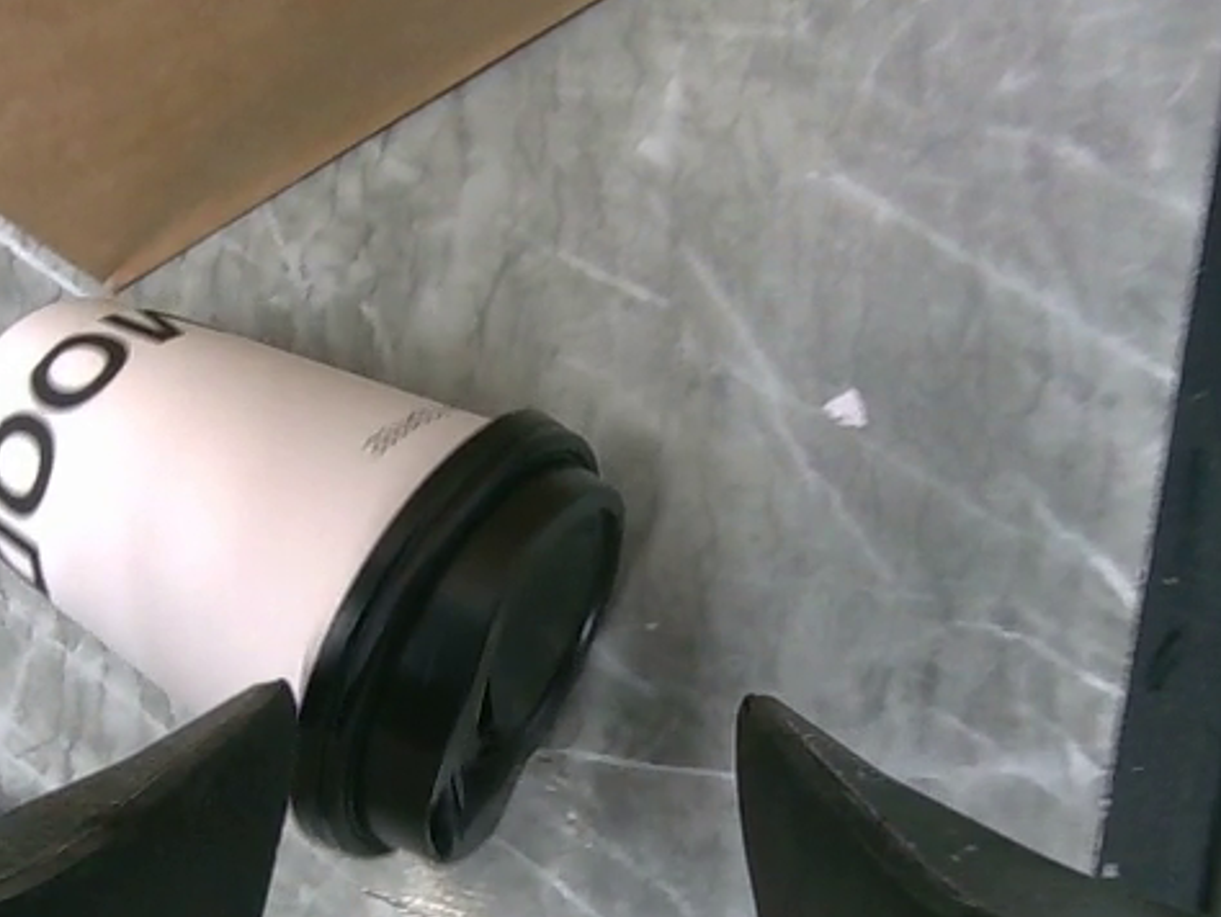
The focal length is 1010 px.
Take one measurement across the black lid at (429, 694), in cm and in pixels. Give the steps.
True span ≈ 8.7 cm
Opposite edges: (346, 850), (571, 433)
Span in pixels = √((571 - 346)² + (850 - 433)²) = 474 px
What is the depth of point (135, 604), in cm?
18.5
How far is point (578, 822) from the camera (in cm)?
23.4
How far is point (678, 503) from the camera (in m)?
0.240
